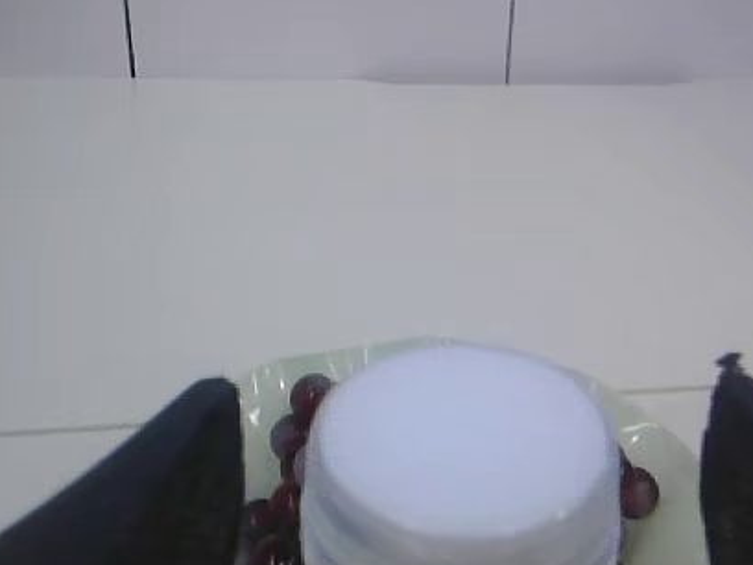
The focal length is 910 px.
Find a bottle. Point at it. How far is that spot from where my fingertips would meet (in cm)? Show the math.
Where the fingertips would meet: pixel (474, 439), depth ≈ 12.0 cm
Bottle: pixel (462, 506), depth ≈ 10.3 cm
Forward = object depth − fingertip depth = 10.3 − 12.0 = -1.7 cm
Right of the fingertips ≈ -0.2 cm
Down from the fingertips ≈ 0.3 cm
Total distance = √(forward² + right² + down²) = √((-1.7)² + (-0.2)² + 0.3²) = 1.7 cm
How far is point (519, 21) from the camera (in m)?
0.967
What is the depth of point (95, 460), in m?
0.415
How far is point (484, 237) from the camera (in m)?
0.640
